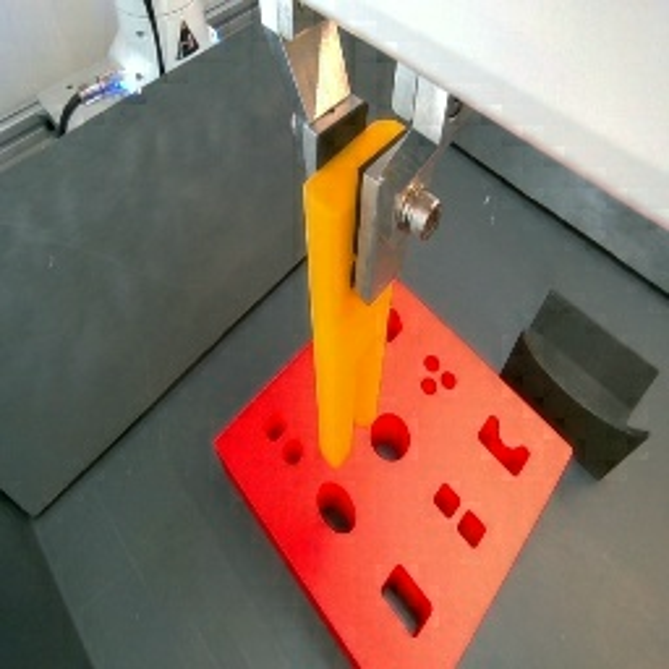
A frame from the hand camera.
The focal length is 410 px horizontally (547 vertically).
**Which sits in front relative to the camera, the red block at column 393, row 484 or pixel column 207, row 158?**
The red block at column 393, row 484 is closest.

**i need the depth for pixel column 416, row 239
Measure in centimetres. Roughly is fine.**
54 cm, roughly.

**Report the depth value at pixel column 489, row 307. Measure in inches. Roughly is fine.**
Looks like 19 in.

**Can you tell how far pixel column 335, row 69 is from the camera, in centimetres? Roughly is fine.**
The camera is 13 cm from pixel column 335, row 69.

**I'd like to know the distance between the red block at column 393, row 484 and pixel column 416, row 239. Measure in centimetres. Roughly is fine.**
Around 28 cm.

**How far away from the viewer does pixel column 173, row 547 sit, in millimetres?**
Somewhere near 375 mm.

